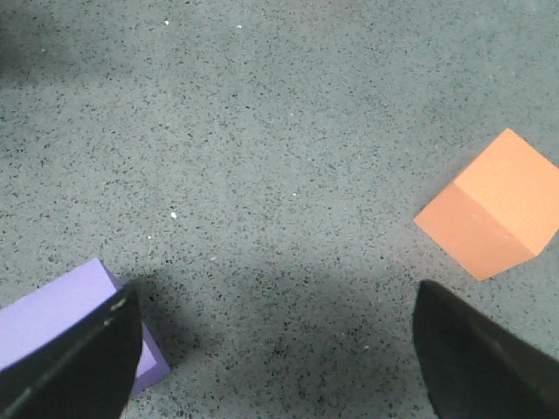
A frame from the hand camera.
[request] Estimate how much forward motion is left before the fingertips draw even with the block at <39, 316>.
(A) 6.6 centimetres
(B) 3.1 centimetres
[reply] (A) 6.6 centimetres
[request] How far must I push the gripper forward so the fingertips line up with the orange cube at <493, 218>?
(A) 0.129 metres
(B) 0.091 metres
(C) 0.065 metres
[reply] (A) 0.129 metres
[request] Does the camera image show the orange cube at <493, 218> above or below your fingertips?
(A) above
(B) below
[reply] (A) above
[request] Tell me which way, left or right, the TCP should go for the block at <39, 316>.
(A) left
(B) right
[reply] (A) left
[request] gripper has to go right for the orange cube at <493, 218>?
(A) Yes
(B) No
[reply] (A) Yes
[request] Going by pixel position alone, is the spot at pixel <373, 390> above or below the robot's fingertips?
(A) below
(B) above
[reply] (A) below
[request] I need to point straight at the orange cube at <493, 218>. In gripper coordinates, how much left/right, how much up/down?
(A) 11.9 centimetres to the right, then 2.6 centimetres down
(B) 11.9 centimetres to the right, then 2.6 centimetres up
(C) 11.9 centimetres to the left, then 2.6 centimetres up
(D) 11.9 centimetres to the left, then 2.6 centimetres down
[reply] (A) 11.9 centimetres to the right, then 2.6 centimetres down
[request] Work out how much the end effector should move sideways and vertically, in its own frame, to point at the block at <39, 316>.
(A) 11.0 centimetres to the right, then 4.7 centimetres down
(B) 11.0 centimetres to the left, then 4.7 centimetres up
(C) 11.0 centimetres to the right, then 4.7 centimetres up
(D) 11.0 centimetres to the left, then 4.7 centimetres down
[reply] (D) 11.0 centimetres to the left, then 4.7 centimetres down
